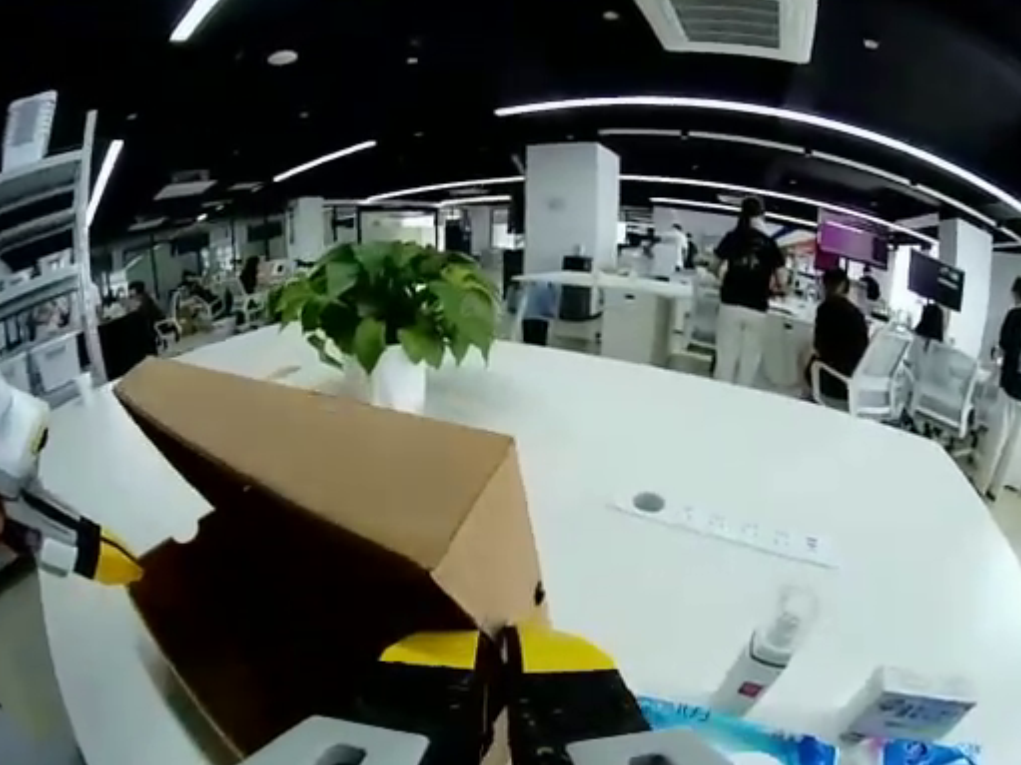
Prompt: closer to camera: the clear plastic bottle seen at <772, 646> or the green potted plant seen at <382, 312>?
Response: the clear plastic bottle

